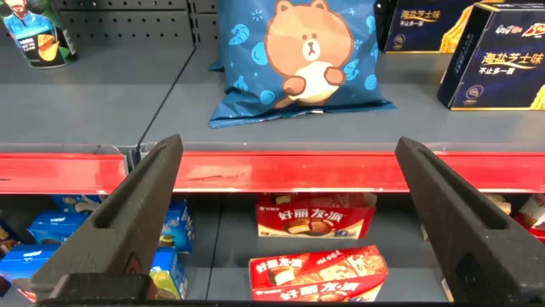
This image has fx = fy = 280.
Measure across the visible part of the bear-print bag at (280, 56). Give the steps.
True span ≈ 15.7 cm
Opposite edges: (221, 63), (377, 47)
Span in pixels = √((377 - 221)² + (63 - 47)²) = 157 px
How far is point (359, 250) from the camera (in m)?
0.493
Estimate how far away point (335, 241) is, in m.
0.615
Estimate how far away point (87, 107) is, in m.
0.318
